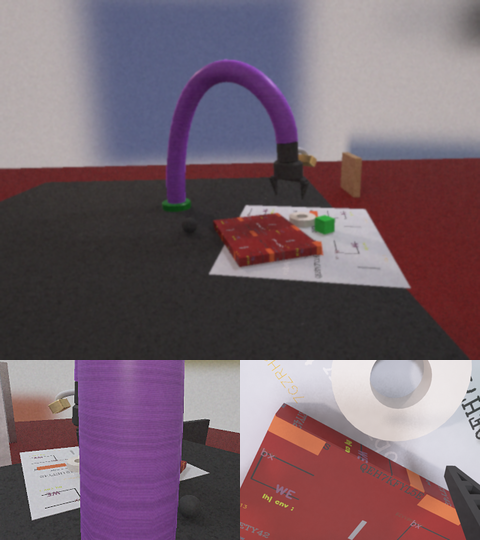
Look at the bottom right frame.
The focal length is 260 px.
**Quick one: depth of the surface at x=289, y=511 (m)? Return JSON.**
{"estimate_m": 0.176}

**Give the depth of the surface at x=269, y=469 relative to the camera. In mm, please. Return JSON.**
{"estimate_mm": 159}

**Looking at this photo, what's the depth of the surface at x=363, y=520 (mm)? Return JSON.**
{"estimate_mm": 180}

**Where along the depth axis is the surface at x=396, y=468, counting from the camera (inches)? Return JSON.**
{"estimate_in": 6.8}

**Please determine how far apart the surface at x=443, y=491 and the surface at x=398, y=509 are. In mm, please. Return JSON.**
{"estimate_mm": 36}

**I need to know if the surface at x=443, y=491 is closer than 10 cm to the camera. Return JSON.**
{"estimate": false}

